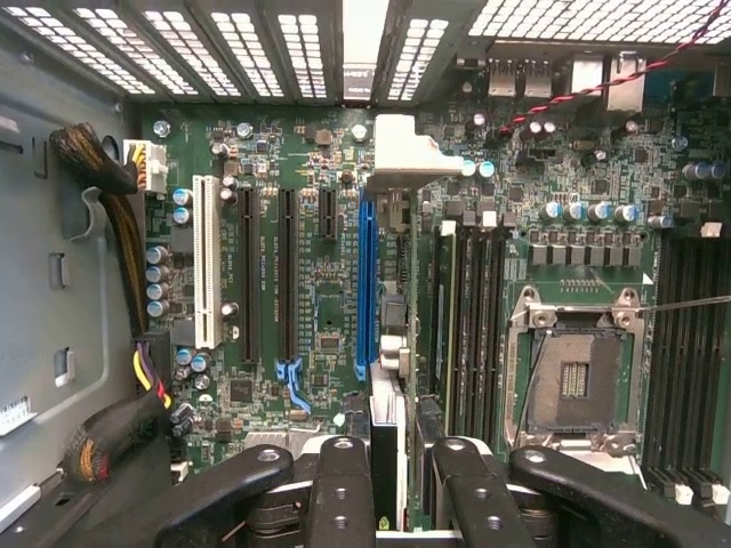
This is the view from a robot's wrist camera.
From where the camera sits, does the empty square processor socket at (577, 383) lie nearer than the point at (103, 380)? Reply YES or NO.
NO
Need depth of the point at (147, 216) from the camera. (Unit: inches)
9.1 inches
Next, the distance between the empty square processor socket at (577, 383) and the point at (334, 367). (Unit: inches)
5.3 inches
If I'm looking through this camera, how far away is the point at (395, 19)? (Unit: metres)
0.139 metres
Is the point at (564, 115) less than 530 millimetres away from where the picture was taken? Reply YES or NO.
YES
